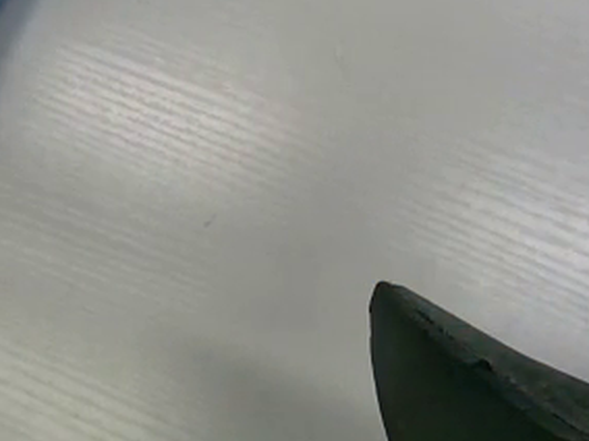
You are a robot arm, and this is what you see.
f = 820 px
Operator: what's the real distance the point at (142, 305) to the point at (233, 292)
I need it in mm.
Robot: About 31 mm.
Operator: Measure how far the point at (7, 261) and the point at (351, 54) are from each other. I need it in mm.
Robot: About 134 mm.
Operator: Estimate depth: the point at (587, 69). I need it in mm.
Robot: About 255 mm.
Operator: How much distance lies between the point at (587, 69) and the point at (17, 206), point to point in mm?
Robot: About 184 mm.
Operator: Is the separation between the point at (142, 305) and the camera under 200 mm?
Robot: Nope.
